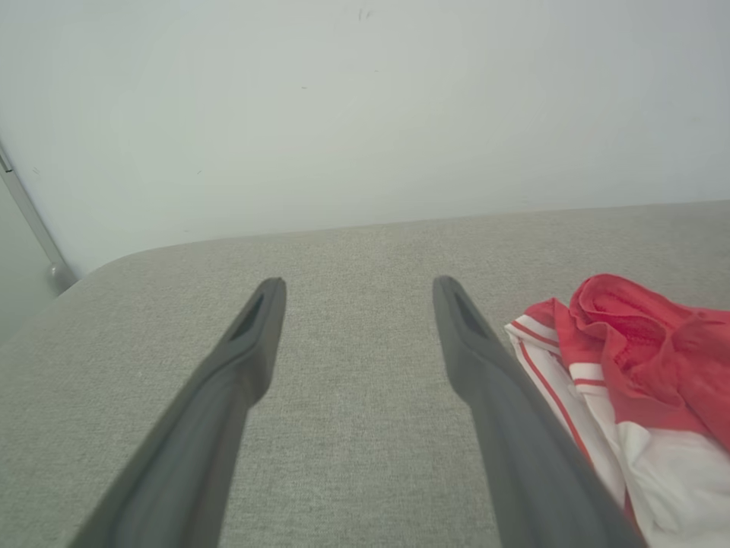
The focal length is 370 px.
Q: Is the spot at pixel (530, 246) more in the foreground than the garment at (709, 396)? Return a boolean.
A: False
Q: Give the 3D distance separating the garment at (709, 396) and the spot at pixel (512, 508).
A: 18.2cm
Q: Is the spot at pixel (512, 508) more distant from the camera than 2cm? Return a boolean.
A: True
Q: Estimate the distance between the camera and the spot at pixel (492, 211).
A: 68.0cm
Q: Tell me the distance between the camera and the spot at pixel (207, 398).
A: 7.2cm
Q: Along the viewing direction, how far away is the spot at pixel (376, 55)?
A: 55.6cm
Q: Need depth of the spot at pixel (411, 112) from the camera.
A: 59.6cm
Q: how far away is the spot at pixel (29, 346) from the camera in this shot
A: 34.9cm
